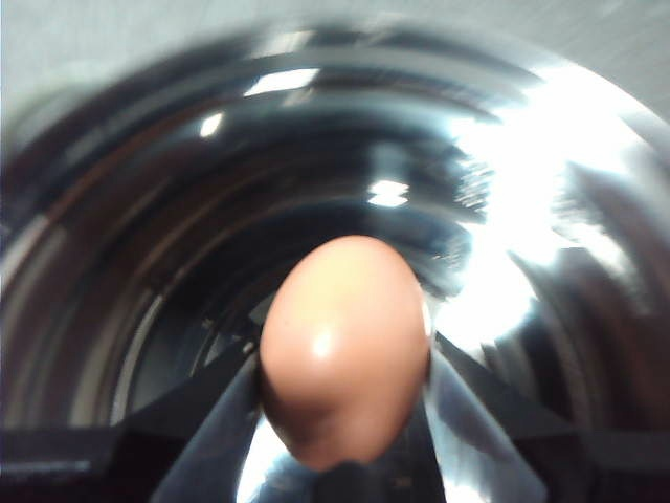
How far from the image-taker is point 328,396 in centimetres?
9.7

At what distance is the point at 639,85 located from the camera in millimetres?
307

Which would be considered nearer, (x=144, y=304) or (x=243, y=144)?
(x=243, y=144)

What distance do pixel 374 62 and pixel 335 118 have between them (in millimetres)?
26

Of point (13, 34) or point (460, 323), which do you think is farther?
point (13, 34)

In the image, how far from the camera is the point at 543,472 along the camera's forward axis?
6.9cm

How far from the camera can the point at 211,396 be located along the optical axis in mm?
91

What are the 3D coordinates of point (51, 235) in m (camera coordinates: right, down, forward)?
(-0.104, -0.005, 0.170)

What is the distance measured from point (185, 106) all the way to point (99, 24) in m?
0.253

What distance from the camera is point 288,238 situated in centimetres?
23.1

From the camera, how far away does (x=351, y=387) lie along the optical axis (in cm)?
9.7

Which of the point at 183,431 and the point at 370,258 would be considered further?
the point at 370,258

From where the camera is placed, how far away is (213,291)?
8.99 inches

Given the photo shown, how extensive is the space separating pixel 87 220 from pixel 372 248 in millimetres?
123

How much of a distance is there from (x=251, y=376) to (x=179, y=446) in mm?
34

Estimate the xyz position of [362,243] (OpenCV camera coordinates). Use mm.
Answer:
(5, -2, 121)

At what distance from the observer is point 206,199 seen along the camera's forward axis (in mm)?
211

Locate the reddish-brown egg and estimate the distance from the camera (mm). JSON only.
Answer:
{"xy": [345, 352], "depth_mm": 98}
